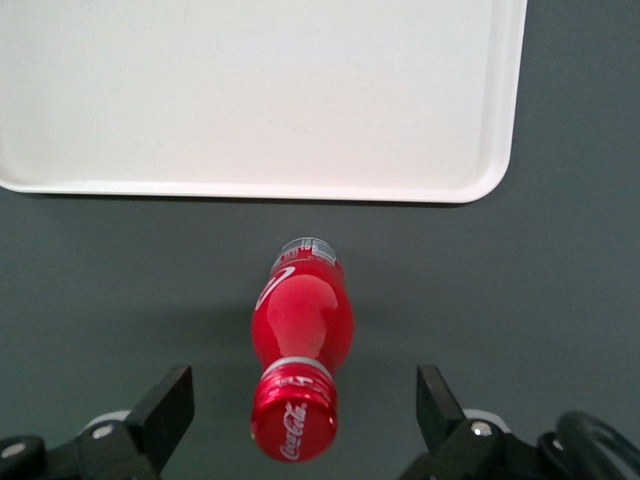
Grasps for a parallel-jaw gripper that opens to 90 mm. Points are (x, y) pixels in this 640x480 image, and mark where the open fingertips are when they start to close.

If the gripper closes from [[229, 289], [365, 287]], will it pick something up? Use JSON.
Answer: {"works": false, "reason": "misses"}

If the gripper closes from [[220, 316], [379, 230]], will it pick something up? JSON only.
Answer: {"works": false, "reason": "misses"}

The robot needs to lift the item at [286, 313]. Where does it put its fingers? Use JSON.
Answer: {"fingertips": [[231, 357], [360, 359]]}

